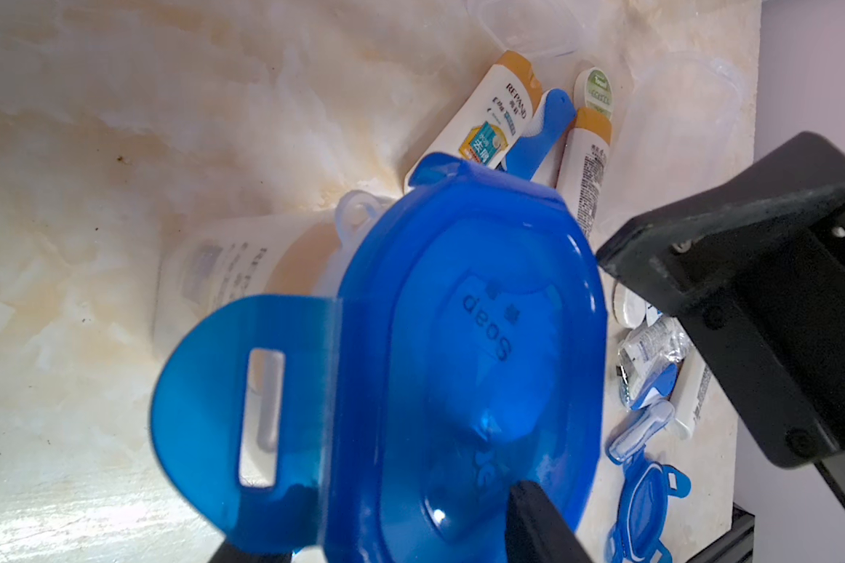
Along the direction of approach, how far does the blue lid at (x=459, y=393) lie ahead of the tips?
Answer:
0.3 inches
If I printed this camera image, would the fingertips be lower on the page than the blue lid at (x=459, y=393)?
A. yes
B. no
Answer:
A. yes
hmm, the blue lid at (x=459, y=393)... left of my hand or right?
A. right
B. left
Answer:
A. right
